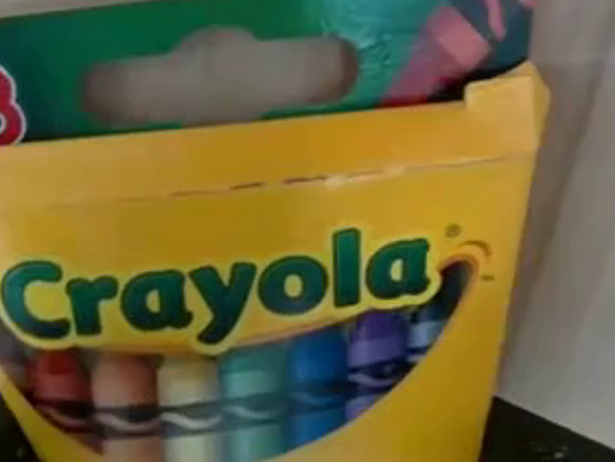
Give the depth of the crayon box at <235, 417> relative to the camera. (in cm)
Estimated at 8.4 cm.
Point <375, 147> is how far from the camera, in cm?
I'd estimate 7.6 cm.
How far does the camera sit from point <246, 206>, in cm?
Roughly 7.5 cm.
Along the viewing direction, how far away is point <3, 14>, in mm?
Roughly 73 mm.
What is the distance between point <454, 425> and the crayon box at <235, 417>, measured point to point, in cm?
Close to 2.8 cm.
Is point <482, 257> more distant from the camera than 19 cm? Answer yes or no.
no
